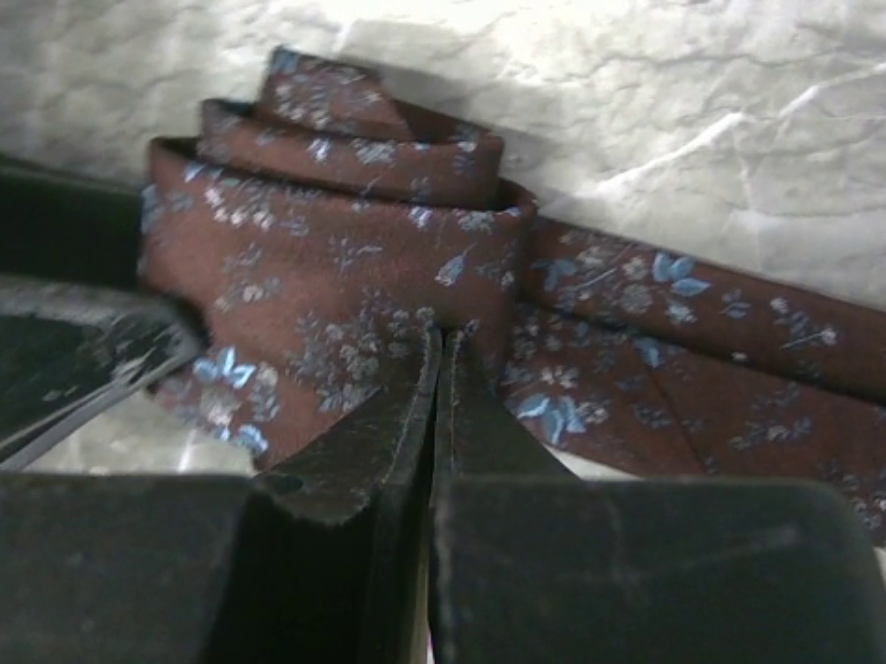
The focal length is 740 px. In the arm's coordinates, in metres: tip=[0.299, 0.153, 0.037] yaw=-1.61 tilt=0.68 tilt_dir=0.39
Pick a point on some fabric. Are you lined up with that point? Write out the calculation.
Fabric: pixel (336, 217)
Where the gripper would land, going straight down: (484, 309)
Gap right in the picture ≈ -0.017 m
Gap up in the picture ≈ 0.028 m
Picture right, in the arm's axes = (cos(yaw), sin(yaw)) = (cos(-1.61), sin(-1.61)) = (-0.039, -0.999)
Picture up, in the arm's axes = (-sin(yaw), cos(yaw)) = (0.999, -0.039)
Move = gap right · picture right + gap up · picture up = -0.017 · (-0.039, -0.999) + 0.028 · (0.999, -0.039) = (0.029, 0.016) m
Goal = tip + move = (0.299, 0.153) + (0.029, 0.016) = (0.328, 0.169) m
Length of the move = √(0.029² + 0.016²) = 0.033 m
Lined up (within 0.02 m)? 0.033 ≥ 0.02, so no
